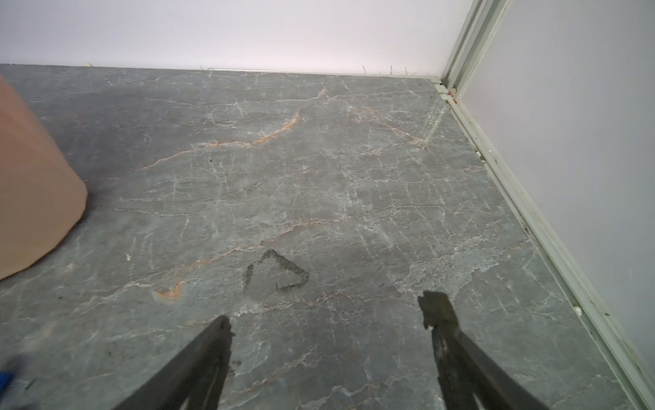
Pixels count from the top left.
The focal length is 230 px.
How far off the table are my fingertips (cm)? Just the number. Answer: 7.3
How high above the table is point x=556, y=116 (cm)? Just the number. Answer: 5.3
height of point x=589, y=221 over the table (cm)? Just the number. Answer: 2.2
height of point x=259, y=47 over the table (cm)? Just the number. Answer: 2.1
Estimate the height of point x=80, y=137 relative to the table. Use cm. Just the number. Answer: 0.0
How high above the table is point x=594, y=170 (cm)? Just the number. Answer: 4.9
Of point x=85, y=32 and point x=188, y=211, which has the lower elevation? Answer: point x=188, y=211
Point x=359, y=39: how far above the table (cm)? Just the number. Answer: 3.4
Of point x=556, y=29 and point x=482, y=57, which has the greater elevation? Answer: point x=556, y=29
